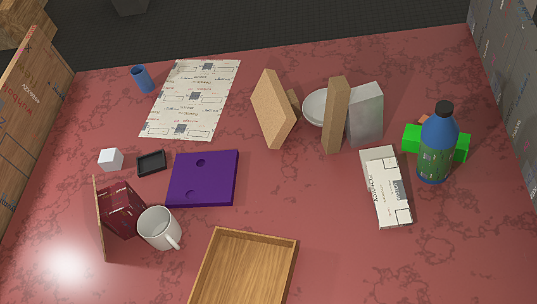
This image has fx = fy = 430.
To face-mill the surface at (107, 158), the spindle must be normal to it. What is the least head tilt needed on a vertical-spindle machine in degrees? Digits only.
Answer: 1
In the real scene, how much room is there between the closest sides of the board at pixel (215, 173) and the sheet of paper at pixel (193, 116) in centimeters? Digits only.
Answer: 4.3
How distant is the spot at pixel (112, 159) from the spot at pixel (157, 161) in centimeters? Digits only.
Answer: 10.9
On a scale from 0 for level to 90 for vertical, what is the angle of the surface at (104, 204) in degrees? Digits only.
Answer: 0
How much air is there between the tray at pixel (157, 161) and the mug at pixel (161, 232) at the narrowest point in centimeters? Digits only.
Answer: 14.5
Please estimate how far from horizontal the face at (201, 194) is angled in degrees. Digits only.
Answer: 0
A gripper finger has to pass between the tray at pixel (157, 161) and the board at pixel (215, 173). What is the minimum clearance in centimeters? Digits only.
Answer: 2.4
